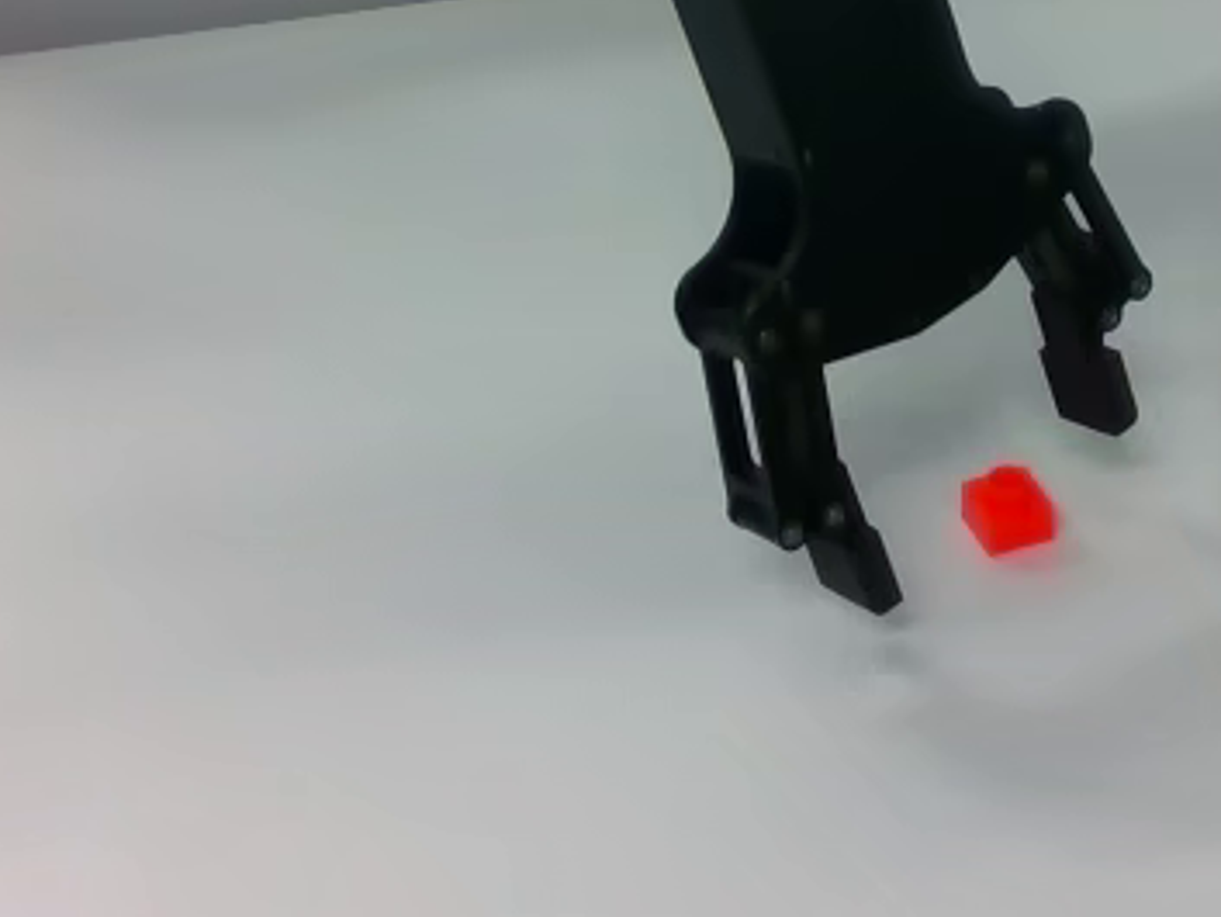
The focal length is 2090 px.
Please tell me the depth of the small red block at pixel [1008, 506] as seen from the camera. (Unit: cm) Around 44.6 cm.
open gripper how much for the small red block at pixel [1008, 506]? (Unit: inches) Around 0.7 in.
